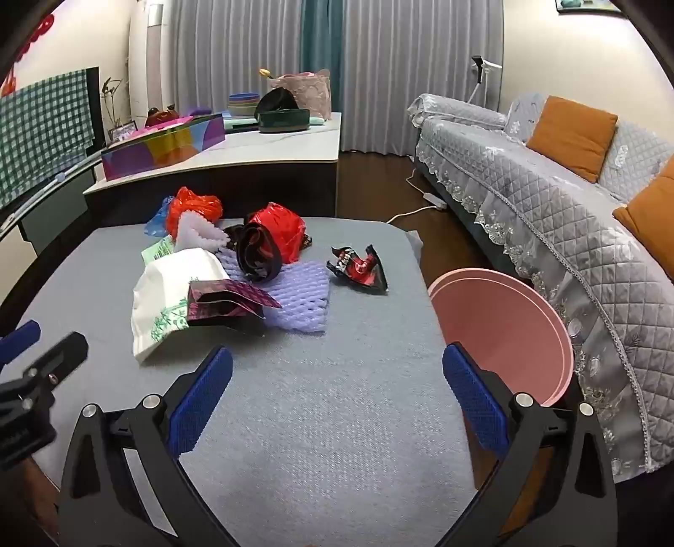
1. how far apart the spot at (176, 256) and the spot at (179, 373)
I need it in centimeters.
~11.6 centimetres.
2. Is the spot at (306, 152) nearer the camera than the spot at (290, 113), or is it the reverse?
The spot at (306, 152).
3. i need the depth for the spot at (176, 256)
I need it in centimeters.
~22.7 centimetres.
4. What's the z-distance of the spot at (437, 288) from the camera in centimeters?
~35.9 centimetres.
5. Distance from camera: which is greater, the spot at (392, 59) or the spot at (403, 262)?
The spot at (392, 59).
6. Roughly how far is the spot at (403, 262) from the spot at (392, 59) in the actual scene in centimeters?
~213.9 centimetres.
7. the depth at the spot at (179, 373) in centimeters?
~19.7 centimetres.
